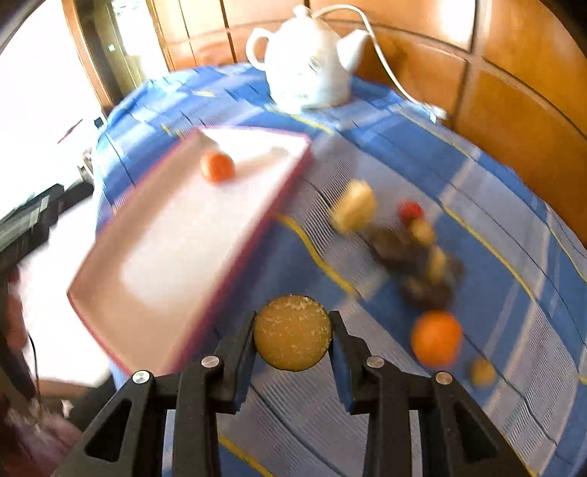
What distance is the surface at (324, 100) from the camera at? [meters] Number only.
0.34
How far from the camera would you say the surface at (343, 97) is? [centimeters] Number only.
35
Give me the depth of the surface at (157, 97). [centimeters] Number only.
60
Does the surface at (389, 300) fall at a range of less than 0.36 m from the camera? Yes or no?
yes
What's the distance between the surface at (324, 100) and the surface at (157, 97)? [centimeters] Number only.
63
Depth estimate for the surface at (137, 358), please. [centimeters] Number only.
16
